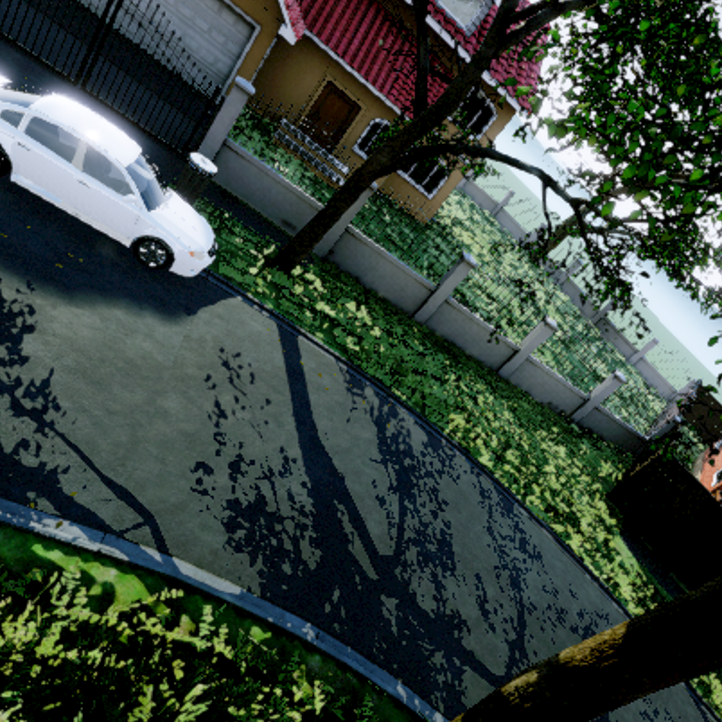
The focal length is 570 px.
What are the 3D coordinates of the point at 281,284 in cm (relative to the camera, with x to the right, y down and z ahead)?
(-181, -173, 1396)

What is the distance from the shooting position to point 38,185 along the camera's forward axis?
1042cm

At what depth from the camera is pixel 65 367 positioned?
27.2 ft

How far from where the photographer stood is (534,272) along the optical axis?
3743cm

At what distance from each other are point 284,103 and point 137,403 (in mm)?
16987

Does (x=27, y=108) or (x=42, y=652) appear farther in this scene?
(x=27, y=108)

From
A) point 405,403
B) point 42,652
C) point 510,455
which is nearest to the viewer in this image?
point 42,652

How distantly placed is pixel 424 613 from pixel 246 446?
12.9ft

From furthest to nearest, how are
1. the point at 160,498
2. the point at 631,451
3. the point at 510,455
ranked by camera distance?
1. the point at 631,451
2. the point at 510,455
3. the point at 160,498

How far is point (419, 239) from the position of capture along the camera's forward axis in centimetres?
2465

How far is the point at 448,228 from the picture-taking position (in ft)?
98.5

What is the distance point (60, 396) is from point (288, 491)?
3.41 m

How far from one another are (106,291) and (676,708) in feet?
46.0

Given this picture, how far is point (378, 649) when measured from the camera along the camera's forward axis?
310 inches

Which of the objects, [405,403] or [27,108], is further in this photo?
[405,403]

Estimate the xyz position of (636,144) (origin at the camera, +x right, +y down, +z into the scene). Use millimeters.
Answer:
(2100, -1624, 4304)

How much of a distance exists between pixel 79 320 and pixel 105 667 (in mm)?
5282

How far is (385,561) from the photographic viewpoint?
9.25 metres

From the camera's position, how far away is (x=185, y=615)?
21.8 feet

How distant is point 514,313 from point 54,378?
837 inches

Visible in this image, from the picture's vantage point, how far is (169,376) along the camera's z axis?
9410 mm

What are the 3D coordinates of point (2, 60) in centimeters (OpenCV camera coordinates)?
(-738, -619, 1331)

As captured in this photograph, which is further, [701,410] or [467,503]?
[701,410]
